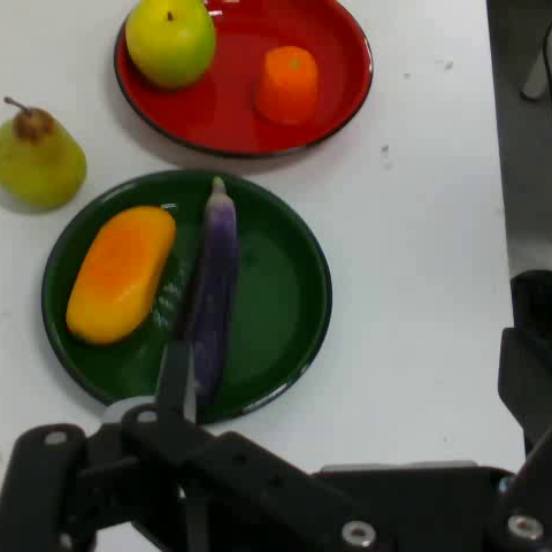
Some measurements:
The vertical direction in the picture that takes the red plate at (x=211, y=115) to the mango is down.
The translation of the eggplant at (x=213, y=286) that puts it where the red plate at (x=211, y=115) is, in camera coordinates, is 0.2 inches to the left, 6.2 inches up and 5.1 inches forward.
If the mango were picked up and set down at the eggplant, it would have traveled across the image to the right.
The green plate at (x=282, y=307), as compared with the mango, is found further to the right in the image.
